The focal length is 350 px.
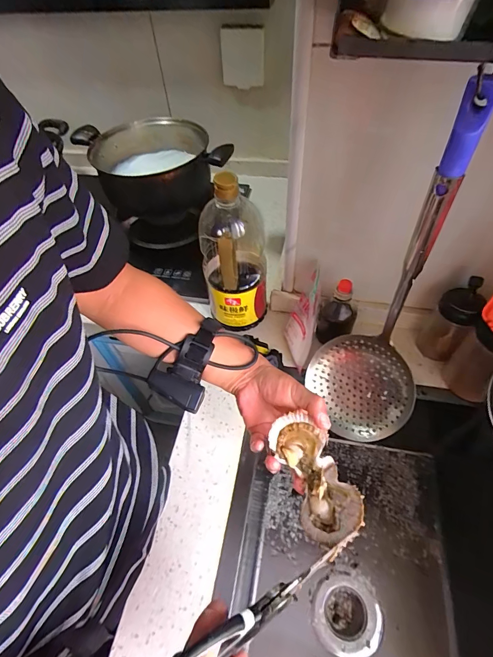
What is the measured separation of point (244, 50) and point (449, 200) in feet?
2.297

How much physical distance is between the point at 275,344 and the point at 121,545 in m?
0.370

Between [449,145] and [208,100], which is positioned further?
[208,100]

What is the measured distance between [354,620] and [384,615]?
2.22 inches

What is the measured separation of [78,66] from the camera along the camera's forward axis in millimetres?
899

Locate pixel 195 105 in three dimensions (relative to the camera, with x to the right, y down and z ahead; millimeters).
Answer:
(-129, -568, 872)

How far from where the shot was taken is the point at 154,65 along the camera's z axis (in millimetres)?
825

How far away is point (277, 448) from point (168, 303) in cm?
21.1

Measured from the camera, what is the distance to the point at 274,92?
2.687 ft

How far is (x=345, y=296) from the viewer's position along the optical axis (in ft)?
1.787

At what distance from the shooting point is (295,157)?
0.463 metres

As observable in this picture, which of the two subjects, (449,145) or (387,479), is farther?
(387,479)

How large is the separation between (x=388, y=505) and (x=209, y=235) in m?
0.600

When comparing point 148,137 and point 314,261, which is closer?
point 314,261

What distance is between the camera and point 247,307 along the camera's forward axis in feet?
1.983

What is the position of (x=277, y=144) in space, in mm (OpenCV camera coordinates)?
(82, -481, 894)

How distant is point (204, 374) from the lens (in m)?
0.426

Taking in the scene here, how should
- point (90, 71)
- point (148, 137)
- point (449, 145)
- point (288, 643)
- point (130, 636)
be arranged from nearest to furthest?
point (449, 145) < point (130, 636) < point (288, 643) < point (148, 137) < point (90, 71)

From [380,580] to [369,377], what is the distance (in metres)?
0.354

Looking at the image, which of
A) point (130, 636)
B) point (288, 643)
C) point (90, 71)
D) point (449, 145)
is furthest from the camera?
point (90, 71)

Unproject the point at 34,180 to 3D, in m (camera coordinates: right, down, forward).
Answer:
(-0.150, -0.105, 0.244)

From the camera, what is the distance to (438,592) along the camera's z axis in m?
0.577

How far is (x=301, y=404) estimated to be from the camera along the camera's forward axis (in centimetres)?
38.8
